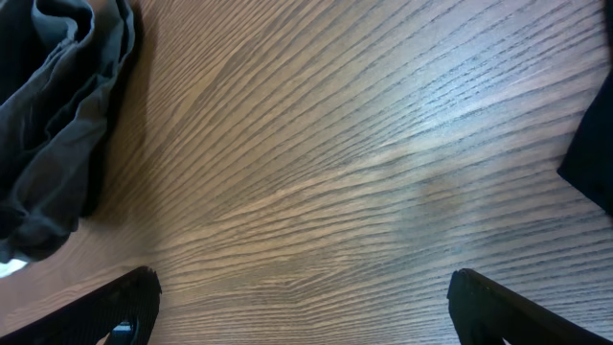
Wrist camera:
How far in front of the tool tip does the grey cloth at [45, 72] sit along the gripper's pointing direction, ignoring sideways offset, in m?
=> 0.242 meters
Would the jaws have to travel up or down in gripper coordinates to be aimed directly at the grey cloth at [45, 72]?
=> up
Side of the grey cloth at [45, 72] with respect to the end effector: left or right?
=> left
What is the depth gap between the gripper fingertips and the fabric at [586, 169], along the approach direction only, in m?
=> 0.063 meters
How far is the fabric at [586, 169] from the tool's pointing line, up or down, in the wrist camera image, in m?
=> 0.011 meters up
